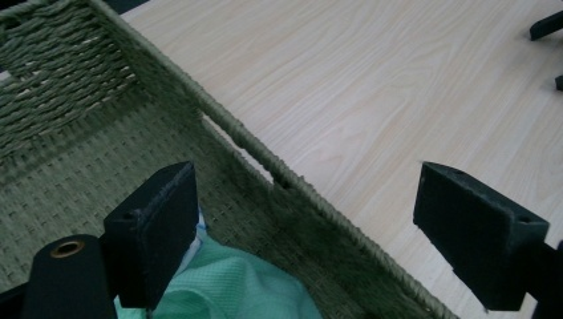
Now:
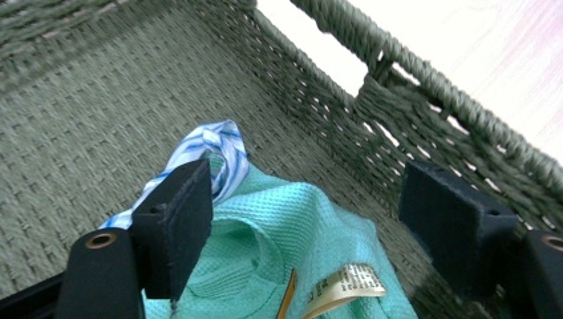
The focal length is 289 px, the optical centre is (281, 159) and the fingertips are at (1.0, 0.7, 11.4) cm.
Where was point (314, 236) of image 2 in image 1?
[240, 302]
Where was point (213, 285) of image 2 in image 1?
out of view
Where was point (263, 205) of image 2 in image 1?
[206, 278]
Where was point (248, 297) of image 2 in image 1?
out of view
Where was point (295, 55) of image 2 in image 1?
[232, 154]
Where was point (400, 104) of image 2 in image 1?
[295, 201]
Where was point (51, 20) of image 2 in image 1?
[46, 122]
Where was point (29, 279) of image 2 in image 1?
out of view
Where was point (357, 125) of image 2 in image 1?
[281, 207]
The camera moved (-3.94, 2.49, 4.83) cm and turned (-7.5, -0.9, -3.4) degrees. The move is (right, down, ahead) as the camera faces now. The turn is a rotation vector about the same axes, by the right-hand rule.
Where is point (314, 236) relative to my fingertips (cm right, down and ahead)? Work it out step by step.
Same point in image 1: (240, 302)
Lens distortion: small
With the camera's turn undone = (240, 302) rotated by (7.5, 0.9, 3.4) degrees = (240, 255)
Shift in x = 240 - 314 = -74 px
Pixels from centre = 240 - 281 = -41 px
Depth = (focal length * move right - pixels from centre * move ahead) / shift = (289 * (-3.94) - (-41) * 4.83) / (-74) = (-1138.66 - (-198.03)) / (-74) = -940.63 / (-74) = 12.7 cm
Right of the camera = (x - centre x) * depth / focal length = (314 - 281) * 12.7 / 289 = 1.5 cm
Down from the camera = (y - centre y) * depth / focal length = (236 - 159) * 12.7 / 289 = 3.4 cm
From the fingertips = (right, down, depth) - fingertips = (1.5, 3.4, 12.7) - (1.0, 0.7, 11.4) = (0.5, 2.7, 1.3) cm
Between the fingers? no
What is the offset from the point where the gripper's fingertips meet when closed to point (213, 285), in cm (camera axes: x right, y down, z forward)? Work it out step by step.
Same point in image 1: out of view, so can't triangulate
Depth by eye ≈ 16.9 cm
Right of the camera = (x - centre x) * depth / focal length = (213 - 281) * 16.9 / 289 = -4.0 cm
Down from the camera = (y - centre y) * depth / focal length = (285 - 159) * 16.9 / 289 = 7.4 cm
From the fingertips = (right, down, depth) - fingertips = (-4.0, 7.4, 16.9) - (1.0, 0.7, 11.4) = (-5.0, 6.7, 5.5) cm
Between the fingers? no
